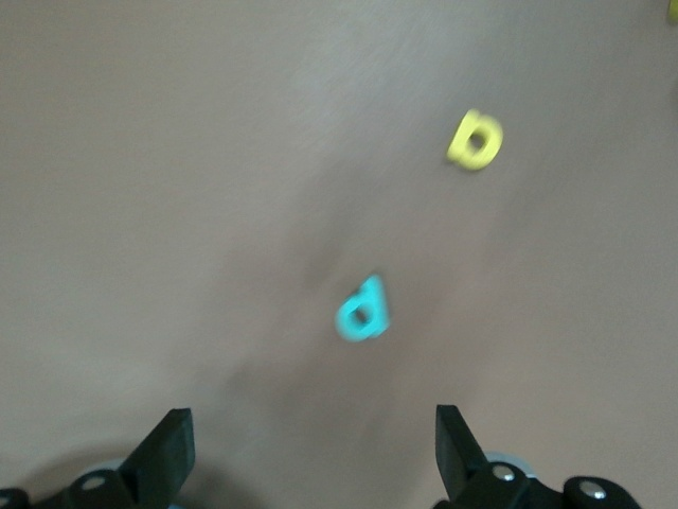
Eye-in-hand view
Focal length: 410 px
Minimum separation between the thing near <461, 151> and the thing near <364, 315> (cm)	7.3 centimeters
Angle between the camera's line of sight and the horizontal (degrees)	83 deg
